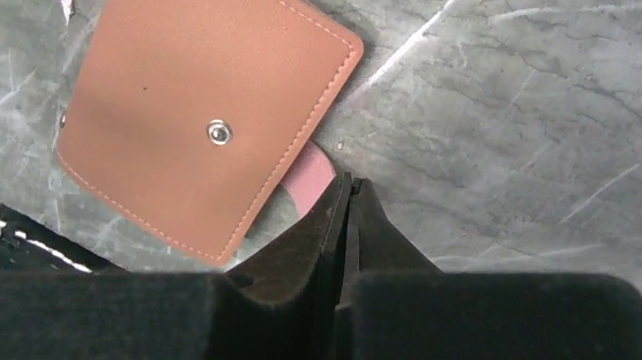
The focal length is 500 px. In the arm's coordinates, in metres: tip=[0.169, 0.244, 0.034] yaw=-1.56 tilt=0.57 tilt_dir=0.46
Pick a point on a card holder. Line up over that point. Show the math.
Card holder: pixel (219, 62)
Spot straight below the gripper: (374, 151)
Gap right in the image: about -0.045 m
Gap up in the image: about 0.032 m
Image right, in the arm's axes = (cos(yaw), sin(yaw)) = (cos(-1.56), sin(-1.56)) = (0.011, -1.000)
Image up, in the arm's axes = (-sin(yaw), cos(yaw)) = (1.000, 0.011)
Move = gap right * image right + gap up * image up = -0.045 * (0.011, -1.000) + 0.032 * (1.000, 0.011) = (0.032, 0.045) m
Target = tip + move = (0.169, 0.244) + (0.032, 0.045) = (0.201, 0.289) m
Length of the move = sqrt(0.032^2 + 0.045^2) = 0.055 m
Lined up to begin with (within 0.02 m)? 0.055 >= 0.02, so no
